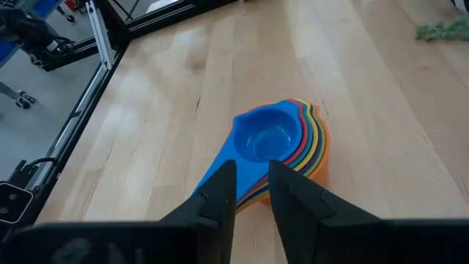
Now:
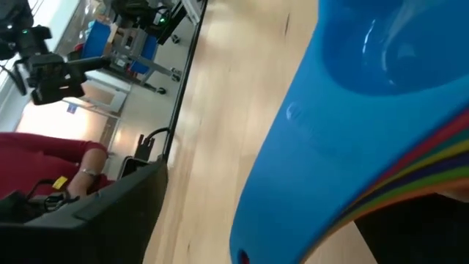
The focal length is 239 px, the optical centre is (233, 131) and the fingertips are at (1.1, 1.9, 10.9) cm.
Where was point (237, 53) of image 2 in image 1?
[152, 111]
